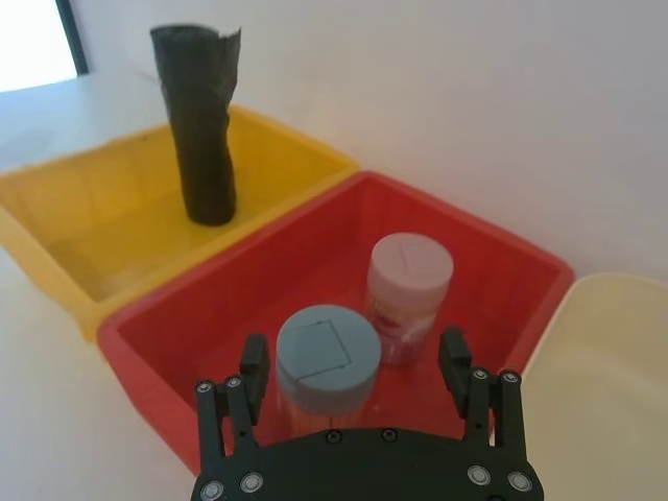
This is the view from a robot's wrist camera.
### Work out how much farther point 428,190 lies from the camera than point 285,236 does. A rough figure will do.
Along the optical axis, point 428,190 is offset behind point 285,236 by 11 centimetres.

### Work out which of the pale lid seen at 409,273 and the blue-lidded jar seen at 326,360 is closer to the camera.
When the pale lid seen at 409,273 and the blue-lidded jar seen at 326,360 are compared by distance to the camera, the closer is the blue-lidded jar.

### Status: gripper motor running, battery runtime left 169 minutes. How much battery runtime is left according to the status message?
The status message says 169 minutes of battery runtime are left.

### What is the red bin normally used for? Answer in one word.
Storage

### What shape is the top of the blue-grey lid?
The top of the lid is round.

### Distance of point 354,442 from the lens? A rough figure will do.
Looking through the camera, point 354,442 is about 11 centimetres away.

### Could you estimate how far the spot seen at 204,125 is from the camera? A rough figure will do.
The spot seen at 204,125 sits 31 centimetres from the camera.

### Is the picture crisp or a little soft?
The picture is a little soft and slightly blurry.

